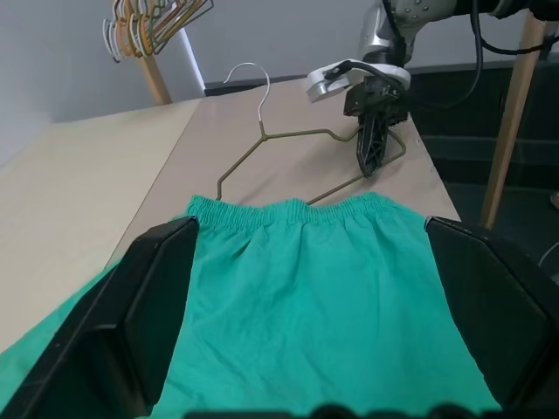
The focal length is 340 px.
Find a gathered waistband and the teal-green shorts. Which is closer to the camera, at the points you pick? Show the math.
Gathered waistband: pixel (210, 211), depth ≈ 37.1 cm
Teal-green shorts: pixel (317, 307), depth ≈ 26.9 cm
Depths: 26.9 < 37.1
Closer to the camera: teal-green shorts
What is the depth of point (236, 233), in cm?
34.3
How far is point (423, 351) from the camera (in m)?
0.229
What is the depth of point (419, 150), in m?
0.414
